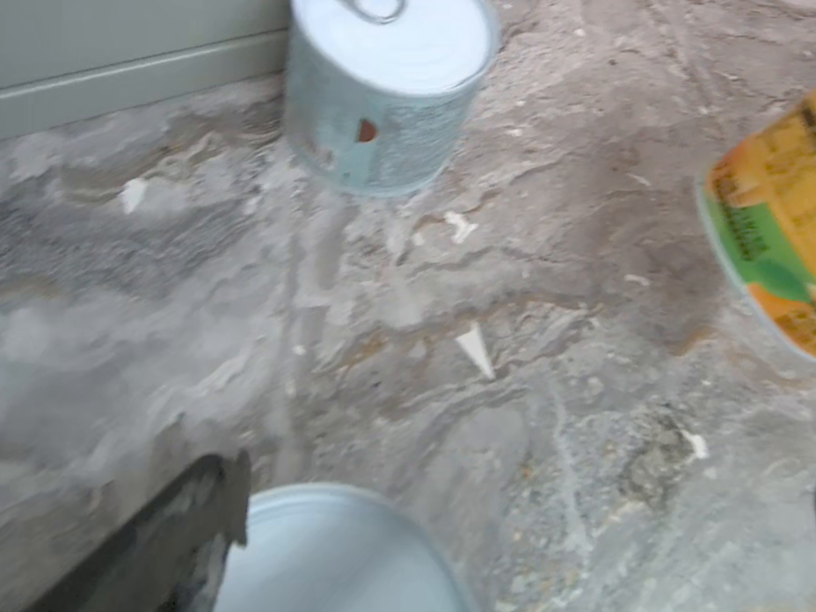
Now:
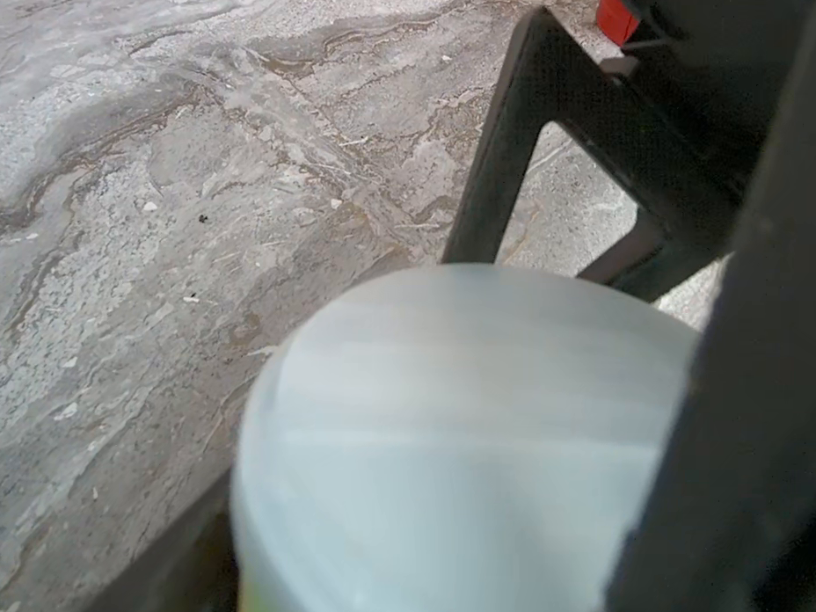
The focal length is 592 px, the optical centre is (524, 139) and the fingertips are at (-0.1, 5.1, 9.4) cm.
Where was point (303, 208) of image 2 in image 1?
[680, 99]
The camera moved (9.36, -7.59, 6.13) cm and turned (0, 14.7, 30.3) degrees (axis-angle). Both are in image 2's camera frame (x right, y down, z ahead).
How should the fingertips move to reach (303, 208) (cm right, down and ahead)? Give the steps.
Same point in image 1: (680, 99)
Lens distortion: small
With the camera's turn undone = (680, 99) rotated by (0, -14.7, -30.3) degrees = (491, 68)
Parallax in x = 491 − 303 = 188 px
Pixels from centre = 491 − 524 = -33 px
Depth = (focal length × move right − pixels from centre × move ahead) / parallax = (592 × 9.36 − (-33) × 6.13) / 188 = (5541.12 − (-202.29)) / 188 = 5743.41 / 188 = 30.6 cm
Right of the camera ≈ -11.3 cm
Down from the camera ≈ 3.3 cm
Offset = (right, down, depth) − fingertips = (-11.3, 3.3, 30.6) − (-0.1, 5.1, 9.4) = (-11.2, -1.8, 21.2) cm
Between the fingers? no
